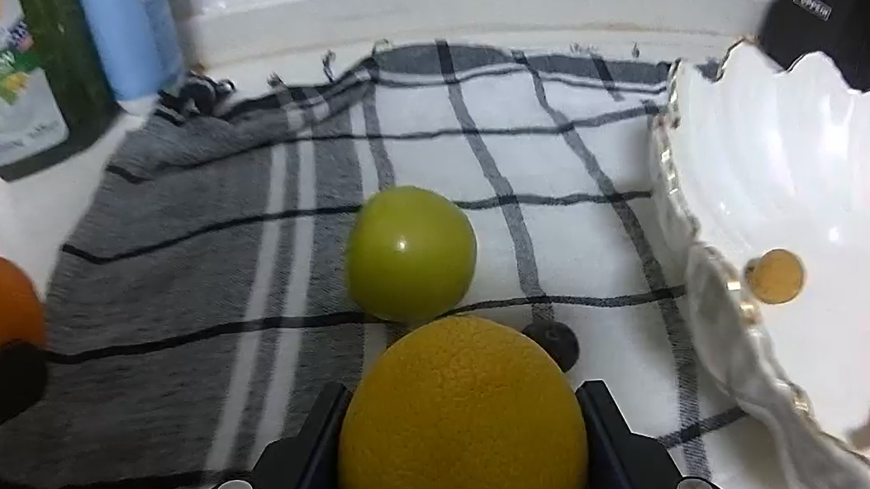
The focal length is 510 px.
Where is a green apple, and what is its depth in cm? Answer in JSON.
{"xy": [411, 251], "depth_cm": 16.3}
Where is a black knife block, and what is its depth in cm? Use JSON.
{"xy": [857, 16], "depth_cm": 28.9}
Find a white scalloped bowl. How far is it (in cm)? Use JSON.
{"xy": [765, 158], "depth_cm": 22.6}
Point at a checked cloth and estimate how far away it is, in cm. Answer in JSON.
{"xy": [200, 315], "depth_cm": 18.9}
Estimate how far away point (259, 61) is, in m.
0.34
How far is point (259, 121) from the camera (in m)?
0.27
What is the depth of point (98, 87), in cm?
27.4
